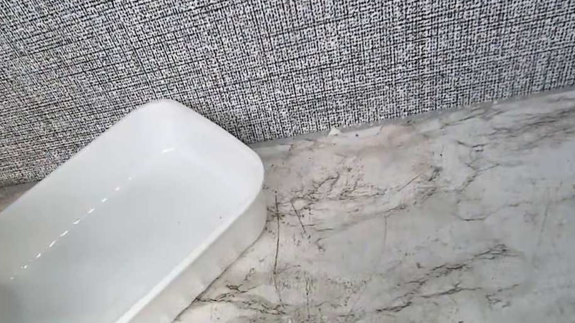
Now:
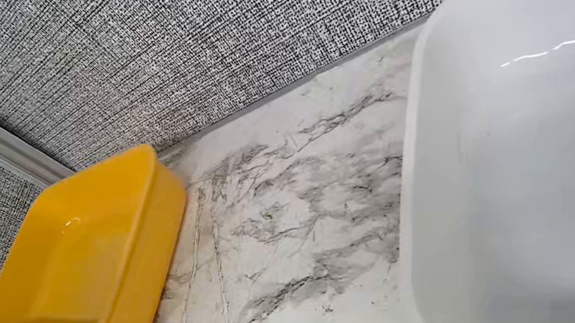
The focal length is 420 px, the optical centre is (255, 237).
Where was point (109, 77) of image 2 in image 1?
out of view
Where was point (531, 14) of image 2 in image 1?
[243, 182]
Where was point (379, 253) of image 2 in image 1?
hidden
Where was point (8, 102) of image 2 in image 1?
out of view
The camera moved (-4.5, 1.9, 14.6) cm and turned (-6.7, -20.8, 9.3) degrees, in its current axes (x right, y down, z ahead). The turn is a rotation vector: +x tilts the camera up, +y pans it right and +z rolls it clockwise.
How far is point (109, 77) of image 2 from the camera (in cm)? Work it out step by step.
Same point in image 1: out of view, so can't triangulate
Depth by eye ≈ 57.7 cm
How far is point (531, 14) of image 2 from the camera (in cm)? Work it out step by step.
Same point in image 1: (243, 182)
Lens distortion: small, but non-square pixels can throw off triangulation
Depth by eye ≈ 27.0 cm
